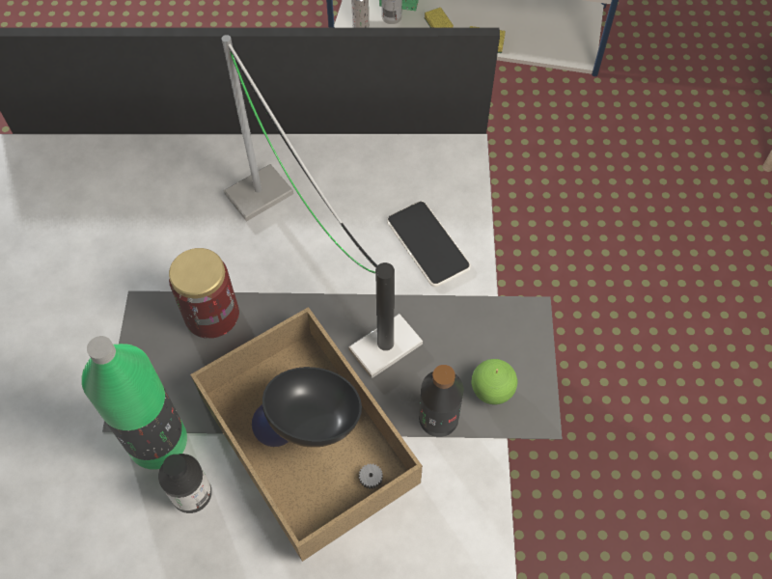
(1) checking depth order, the phone located at (428, 243) or the bottle located at (184, 482) nearer the camera?
Solution: the bottle
(2) depth of point (712, 11)
Report lengths in m.
Solution: about 2.94 meters
(3) Of point (707, 343) and the jar located at (204, 292), which sits deeper in the scene?
Solution: point (707, 343)
(4) Report the point-to-point distance between the phone located at (428, 243) and the jar located at (204, 292). Report lengths in m.
Solution: about 0.40 meters
(5) how far is it the bottle located at (184, 482) to point (428, 335)
Report lengths in m.
Solution: about 0.44 meters
(6) Looking at this photo, is point (343, 518) or point (454, 262) farther from where the picture was taken?
Solution: point (454, 262)
(7) What depth would a depth sensor at the camera report for point (121, 495)? Report lengths in m.
Solution: about 1.31 meters
